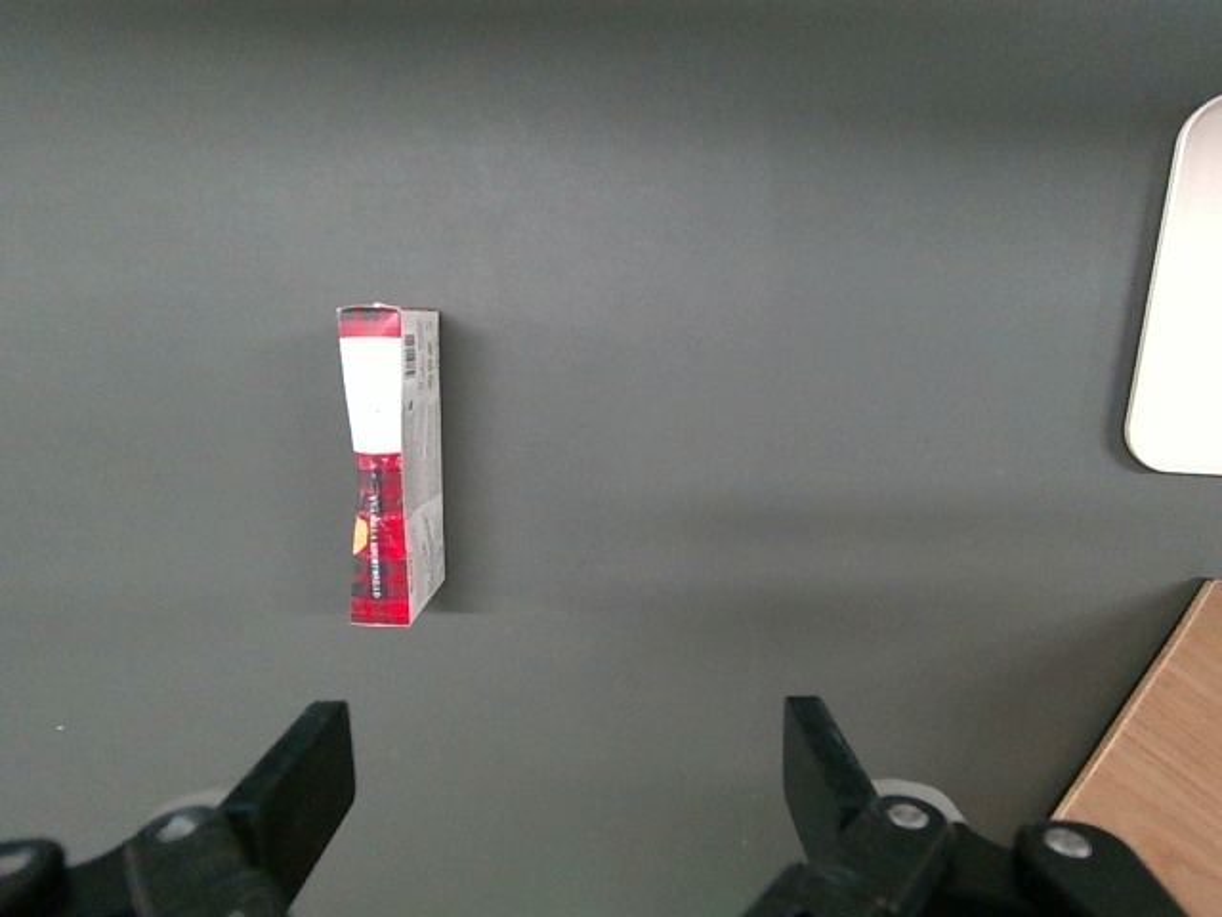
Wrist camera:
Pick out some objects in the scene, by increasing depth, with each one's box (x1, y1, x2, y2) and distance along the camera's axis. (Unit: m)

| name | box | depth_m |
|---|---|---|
| red and white box | [338, 304, 445, 627] | 0.436 |
| brown wooden board | [1054, 581, 1222, 917] | 0.506 |
| white plastic tray | [1127, 97, 1222, 474] | 0.531 |

